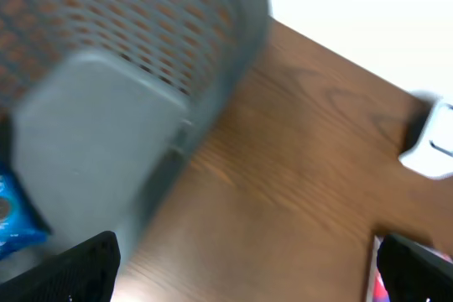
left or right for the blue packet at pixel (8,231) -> left
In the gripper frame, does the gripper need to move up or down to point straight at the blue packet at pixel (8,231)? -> down
